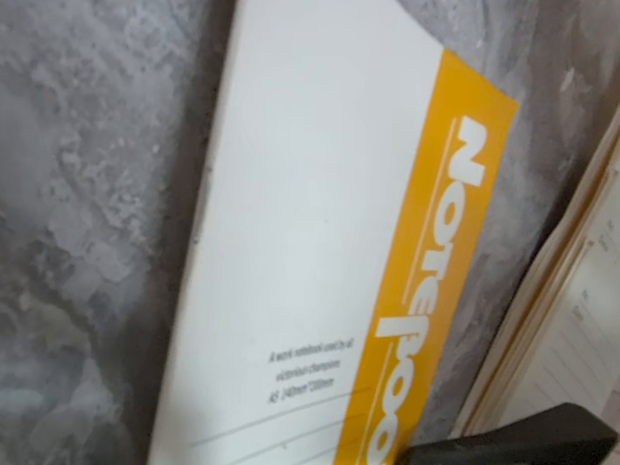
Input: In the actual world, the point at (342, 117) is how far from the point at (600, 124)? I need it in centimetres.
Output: 21.6 centimetres or so.
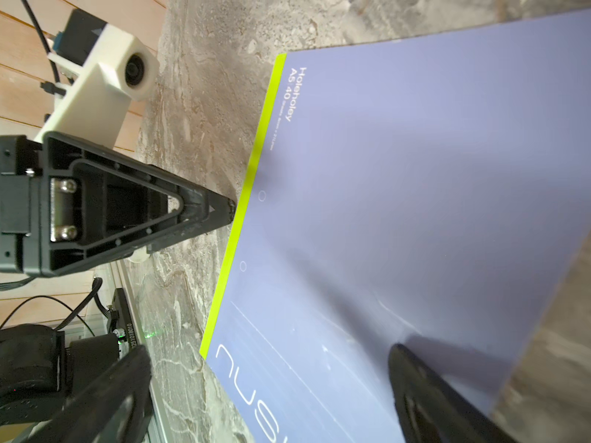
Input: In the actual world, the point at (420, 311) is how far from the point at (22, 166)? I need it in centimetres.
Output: 18.2 centimetres or so.
